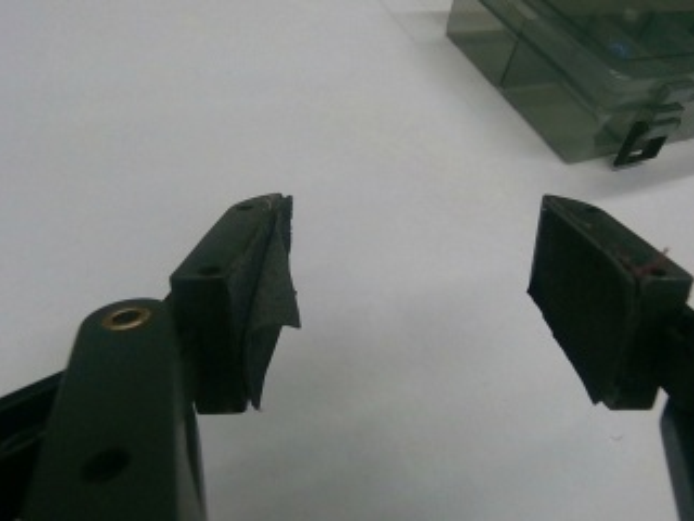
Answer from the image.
<question>Range to the surface at 354,370? Reply in plain English.</question>
<answer>From where the picture was taken, the surface at 354,370 is about 146 millimeters away.</answer>
<question>Based on this photo, what's the distance between the surface at 465,331 and the surface at 603,244? Reply in plain English.</question>
<answer>A string stretched from the surface at 465,331 to the surface at 603,244 would measure 81 millimeters.</answer>
<question>I need to know if the surface at 603,244 is closer than 100 millimeters to the camera. Answer yes or no.</question>
<answer>yes</answer>
<question>how far away is the surface at 643,465 from the camera in this shot
Reply in plain English.</question>
<answer>The range from the camera to the surface at 643,465 is 137 millimeters.</answer>
<question>What's the z-distance of the surface at 27,131 from the camera? Reply in plain English.</question>
<answer>Measured from the camera, the surface at 27,131 is 190 millimeters away.</answer>
<question>What distance is the surface at 465,331 from the camera at? Reply in plain English.</question>
<answer>From where the picture was taken, the surface at 465,331 is about 159 millimeters away.</answer>
<question>Tell me the distance from the camera to the surface at 660,183. Reply in plain English.</question>
<answer>The distance between the lens and the surface at 660,183 is 226 millimeters.</answer>
